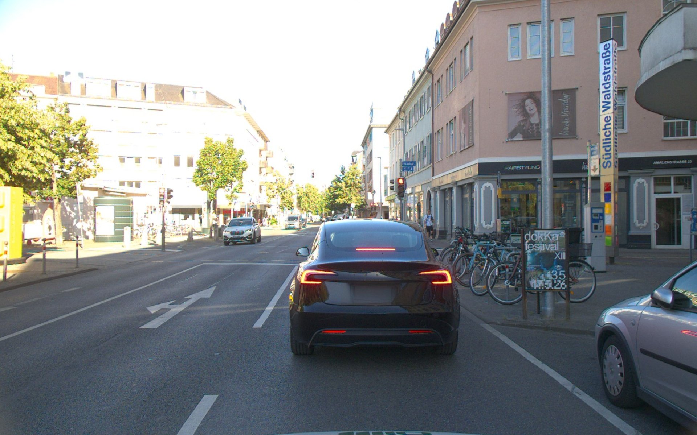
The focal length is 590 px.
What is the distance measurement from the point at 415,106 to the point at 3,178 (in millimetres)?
33713

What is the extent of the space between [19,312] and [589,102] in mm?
23496

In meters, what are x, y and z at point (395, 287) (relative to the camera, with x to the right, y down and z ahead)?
(0.40, 0.69, 5.77)

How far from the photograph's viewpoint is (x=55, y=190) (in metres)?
33.5

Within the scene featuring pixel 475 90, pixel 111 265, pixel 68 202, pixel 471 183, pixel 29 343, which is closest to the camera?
pixel 29 343

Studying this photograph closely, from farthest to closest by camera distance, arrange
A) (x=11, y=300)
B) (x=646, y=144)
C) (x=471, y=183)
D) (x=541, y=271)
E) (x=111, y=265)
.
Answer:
1. (x=471, y=183)
2. (x=646, y=144)
3. (x=111, y=265)
4. (x=11, y=300)
5. (x=541, y=271)

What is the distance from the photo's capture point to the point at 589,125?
85.0 ft

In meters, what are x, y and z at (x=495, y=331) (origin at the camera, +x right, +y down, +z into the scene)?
(1.84, 1.47, 7.65)

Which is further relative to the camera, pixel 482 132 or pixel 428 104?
pixel 428 104

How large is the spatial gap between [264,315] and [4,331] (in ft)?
11.8

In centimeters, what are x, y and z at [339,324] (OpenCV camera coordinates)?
(-14, 103, 574)

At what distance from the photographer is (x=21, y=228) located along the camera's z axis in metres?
19.7

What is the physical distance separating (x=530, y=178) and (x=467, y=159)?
3995 mm

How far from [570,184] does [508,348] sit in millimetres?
25829

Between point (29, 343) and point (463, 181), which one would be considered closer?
point (29, 343)

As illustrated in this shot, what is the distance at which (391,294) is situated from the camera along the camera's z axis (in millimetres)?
5692

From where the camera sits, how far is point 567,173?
85.9 ft

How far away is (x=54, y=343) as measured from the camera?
23.7 ft

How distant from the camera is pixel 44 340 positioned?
742 cm

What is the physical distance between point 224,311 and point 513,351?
4.79 m

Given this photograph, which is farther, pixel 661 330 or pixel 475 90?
pixel 475 90

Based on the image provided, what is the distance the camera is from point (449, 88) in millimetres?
34666

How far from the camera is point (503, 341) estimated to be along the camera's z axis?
7.20 m
